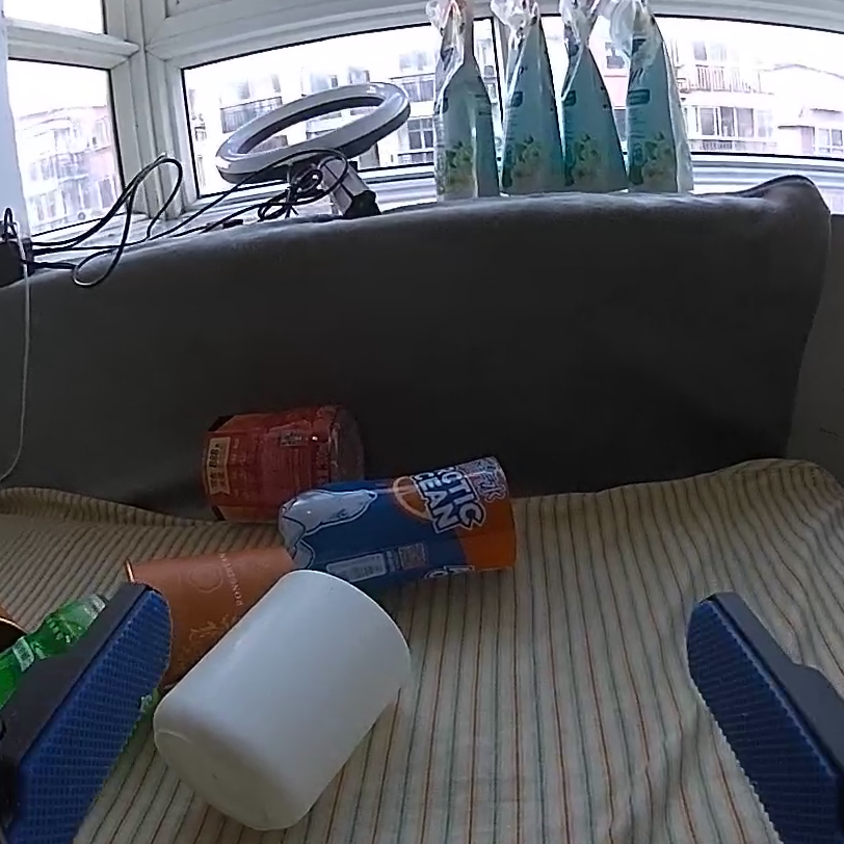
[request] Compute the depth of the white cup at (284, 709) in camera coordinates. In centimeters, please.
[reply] Somewhere near 21.2 centimeters.
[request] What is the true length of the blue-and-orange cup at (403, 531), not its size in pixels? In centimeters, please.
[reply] Somewhere around 12.2 centimeters.
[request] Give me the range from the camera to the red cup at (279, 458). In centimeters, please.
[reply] Estimated at 41.1 centimeters.
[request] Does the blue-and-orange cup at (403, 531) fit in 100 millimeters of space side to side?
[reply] yep
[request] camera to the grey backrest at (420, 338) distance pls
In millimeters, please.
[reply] I'd estimate 450 millimeters.
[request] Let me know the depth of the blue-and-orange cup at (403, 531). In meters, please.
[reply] The depth is 0.335 meters.
